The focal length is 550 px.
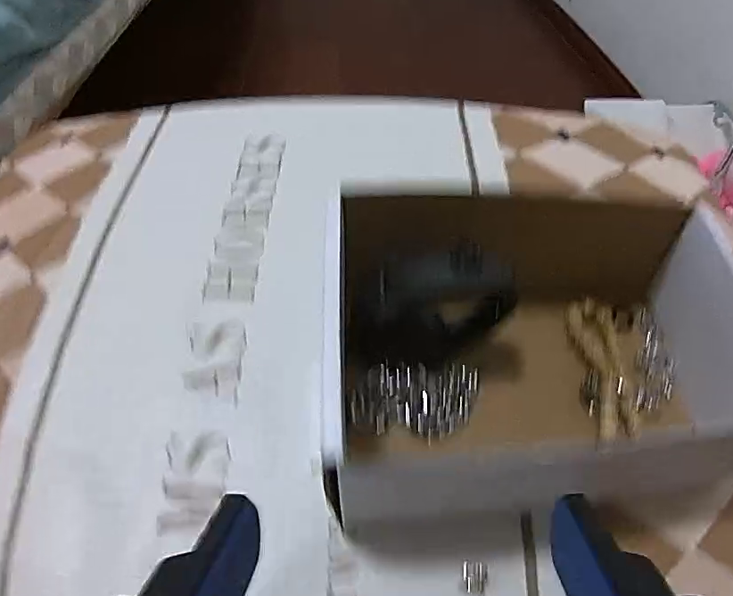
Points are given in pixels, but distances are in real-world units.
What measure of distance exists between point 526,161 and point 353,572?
286 mm

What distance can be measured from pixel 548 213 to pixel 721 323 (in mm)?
96

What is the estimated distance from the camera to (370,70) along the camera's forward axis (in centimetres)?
136.1

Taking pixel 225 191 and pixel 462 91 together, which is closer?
pixel 225 191

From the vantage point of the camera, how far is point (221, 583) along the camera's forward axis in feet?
0.285

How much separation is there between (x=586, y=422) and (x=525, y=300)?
0.241 feet

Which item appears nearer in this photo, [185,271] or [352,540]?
[352,540]

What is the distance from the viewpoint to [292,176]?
1.124 ft

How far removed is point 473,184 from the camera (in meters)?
0.341

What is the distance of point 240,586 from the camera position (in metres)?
0.095

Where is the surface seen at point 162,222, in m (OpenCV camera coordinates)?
(-0.123, -0.047, 0.315)

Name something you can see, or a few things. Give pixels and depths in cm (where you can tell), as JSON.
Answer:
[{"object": "wooden bead bracelet", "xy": [606, 359]}, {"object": "silver chain", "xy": [411, 395]}, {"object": "black watch", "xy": [443, 300], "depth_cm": 21.6}, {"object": "open white cardboard box", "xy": [540, 466], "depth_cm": 15.9}]

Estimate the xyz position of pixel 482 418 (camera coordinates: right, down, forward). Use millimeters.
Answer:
(51, 53, 234)

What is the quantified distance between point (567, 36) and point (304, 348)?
1725 millimetres

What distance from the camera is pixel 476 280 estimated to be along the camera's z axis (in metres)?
0.214

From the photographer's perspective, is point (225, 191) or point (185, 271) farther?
point (225, 191)

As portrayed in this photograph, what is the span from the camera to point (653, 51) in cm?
112.0

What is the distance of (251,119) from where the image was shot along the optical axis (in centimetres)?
38.8
